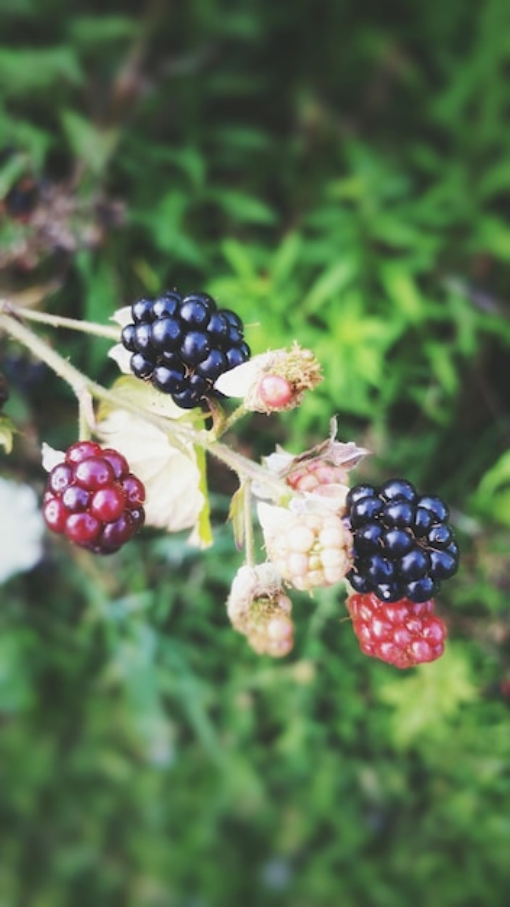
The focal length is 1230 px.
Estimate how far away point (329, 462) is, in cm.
20.5
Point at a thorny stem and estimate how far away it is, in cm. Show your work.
Location: (248, 525)
Edges: (248, 480), (251, 565)
Apparent size = √((251 − 248)² + (565 − 480)²) = 85 px
True size ≈ 1.4 cm
Depth = focal length × true size ÷ apparent size = 1230 × 1.4 ÷ 85 = 20.3 cm
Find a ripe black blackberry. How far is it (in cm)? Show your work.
Location: (184, 345)
Edges: (123, 328), (245, 361)
Apparent size = √((245 − 123)² + (361 − 328)²) = 126 px
True size ≈ 2.1 cm
Depth = focal length × true size ÷ apparent size = 1230 × 2.1 ÷ 126 = 20.5 cm
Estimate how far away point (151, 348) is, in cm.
20.3
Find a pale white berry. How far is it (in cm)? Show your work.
Location: (306, 546)
Edges: (260, 516), (348, 571)
Apparent size = √((348 − 260)² + (571 − 516)²) = 104 px
True size ≈ 1.6 cm
Depth = focal length × true size ÷ apparent size = 1230 × 1.6 ÷ 104 = 18.9 cm
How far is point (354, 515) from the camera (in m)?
0.197
